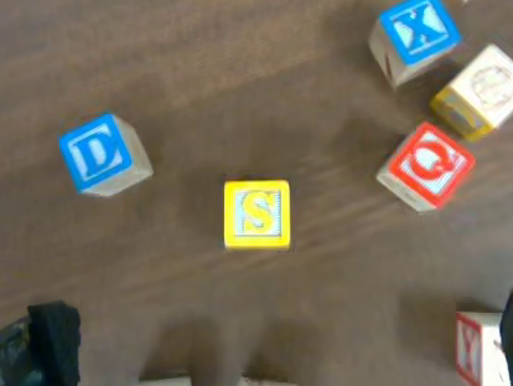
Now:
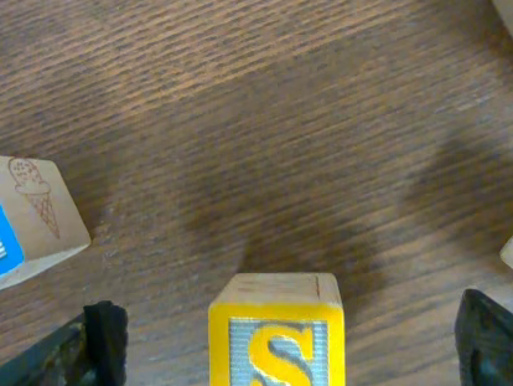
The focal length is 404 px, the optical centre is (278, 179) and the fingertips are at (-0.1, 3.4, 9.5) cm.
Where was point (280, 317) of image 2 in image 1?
[258, 188]
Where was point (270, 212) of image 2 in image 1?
[253, 156]
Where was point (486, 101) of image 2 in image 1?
[368, 99]
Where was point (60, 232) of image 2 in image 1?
[142, 161]
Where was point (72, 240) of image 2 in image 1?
[147, 167]
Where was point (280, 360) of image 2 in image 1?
[259, 209]
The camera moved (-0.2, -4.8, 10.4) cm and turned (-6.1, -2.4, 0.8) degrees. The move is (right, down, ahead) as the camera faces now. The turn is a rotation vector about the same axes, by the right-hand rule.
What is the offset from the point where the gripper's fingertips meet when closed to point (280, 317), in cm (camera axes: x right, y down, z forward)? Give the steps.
Same point in image 1: (258, 188)
Lens distortion: small
Corrected for the turn = (258, 188) rotated by (6.1, 2.4, -0.8) degrees = (275, 145)
Disparity in y = 145 - 317 = -172 px
Pixels from centre = 145 - 179 = -34 px
Depth = (focal length · move down - pixels from centre · move ahead) / disparity = (404 · (-4.8) - (-34) · 10.4) / (-172) = (-1939.2 - (-353.6)) / (-172) = -1585.6 / (-172) = 9.2 cm
Right of the camera = (x - centre x) · depth / focal length = (280 - 278) · 9.2 / 404 = 0.0 cm
Down from the camera = (y - centre y) · depth / focal length = (317 - 179) · 9.2 / 404 = 3.1 cm
Offset = (right, down, depth) - fingertips = (0.0, 3.1, 9.2) - (-0.1, 3.4, 9.5) = (0.1, -0.3, -0.3) cm
Between the fingers? yes
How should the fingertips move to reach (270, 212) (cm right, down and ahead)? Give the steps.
Same point in image 1: (253, 156)
Lens distortion: small
Corrected for the turn = (253, 156) rotated by (6.1, 2.4, -0.8) degrees = (269, 113)
Disparity in y = 113 - 212 = -99 px
Pixels from centre = 113 - 179 = -66 px
Depth = (focal length · move down - pixels from centre · move ahead) / disparity = (404 · (-4.8) - (-66) · 10.4) / (-99) = (-1939.2 - (-686.4)) / (-99) = -1252.8 / (-99) = 12.7 cm
Right of the camera = (x - centre x) · depth / focal length = (270 - 278) · 12.7 / 404 = -0.3 cm
Down from the camera = (y - centre y) · depth / focal length = (212 - 179) · 12.7 / 404 = 1.0 cm
Offset = (right, down, depth) - fingertips = (-0.3, 1.0, 12.7) - (-0.1, 3.4, 9.5) = (-0.2, -2.4, 3.2) cm
Between the fingers? no
